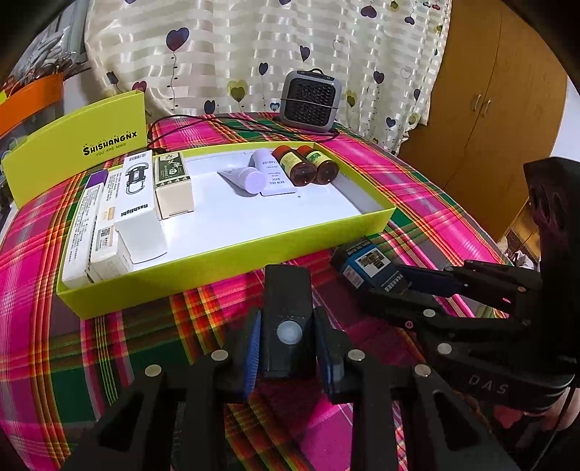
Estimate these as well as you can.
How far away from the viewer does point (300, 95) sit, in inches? about 14.6 in
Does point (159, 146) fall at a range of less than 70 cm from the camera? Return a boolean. true
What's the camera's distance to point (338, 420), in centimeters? about 9.8 cm
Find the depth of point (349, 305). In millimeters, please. about 153 mm
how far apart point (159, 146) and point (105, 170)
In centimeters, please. about 14.9 cm
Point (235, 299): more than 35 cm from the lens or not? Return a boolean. false
